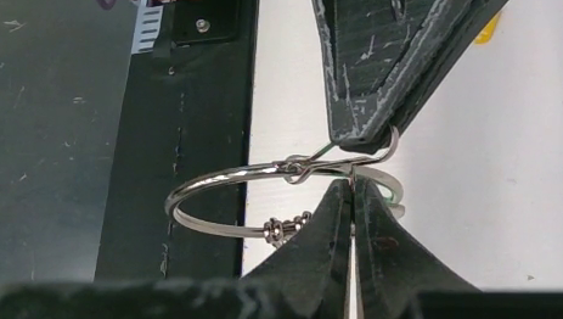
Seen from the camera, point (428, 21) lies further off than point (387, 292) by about 0.050 m.
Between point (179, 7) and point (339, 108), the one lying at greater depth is point (179, 7).
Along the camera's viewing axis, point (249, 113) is 0.502 m out.
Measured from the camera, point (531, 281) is 0.382 m away.
